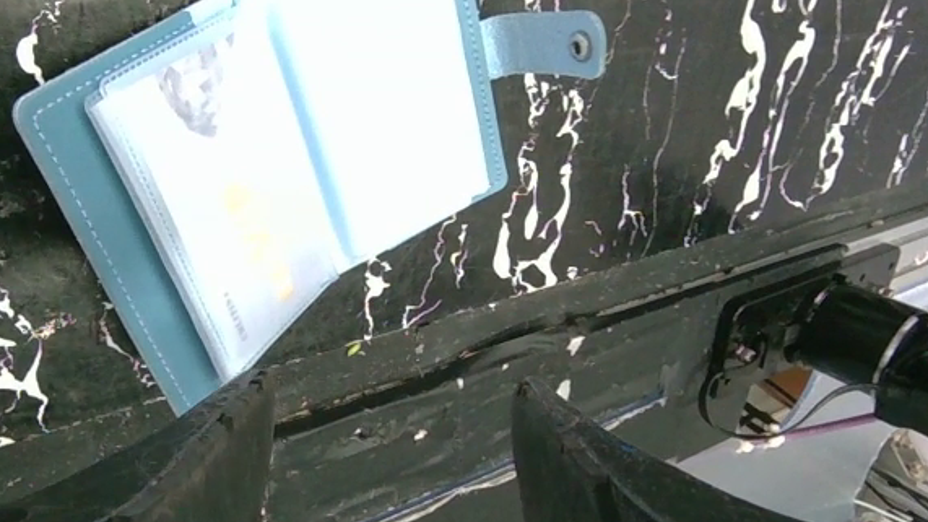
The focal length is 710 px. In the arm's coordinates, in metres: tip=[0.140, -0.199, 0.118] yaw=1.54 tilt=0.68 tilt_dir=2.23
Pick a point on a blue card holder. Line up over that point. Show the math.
Blue card holder: at (272, 135)
Going straight down, the gripper lands at: (249, 264)
Error right in the image ≈ 0.015 m
Error up in the image ≈ 0.033 m
Image right, in the arm's axes = (cos(yaw), sin(yaw)) = (cos(1.54), sin(1.54)) = (0.031, 1.000)
Image up, in the arm's axes = (-sin(yaw), cos(yaw)) = (-1.000, 0.031)
Move = error right × image right + error up × image up = 0.015 × (0.031, 1.000) + 0.033 × (-1.000, 0.031) = (-0.033, 0.016) m
Target = tip + move = (0.140, -0.199) + (-0.033, 0.016) = (0.107, -0.183) m
Distance to move = √((-0.033)² + 0.016²) = 0.037 m
Lined up to begin with (within 0.02 m)? 0.037 ≥ 0.02, so no
